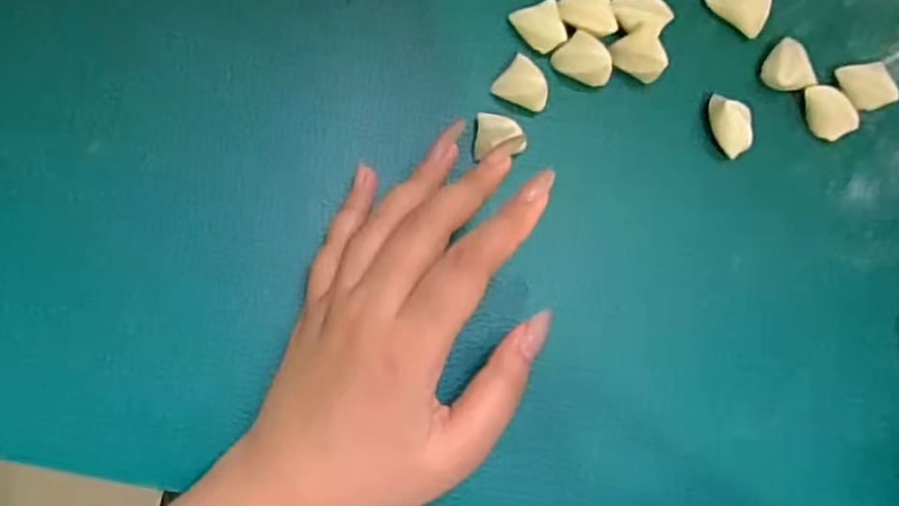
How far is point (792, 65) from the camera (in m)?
0.349
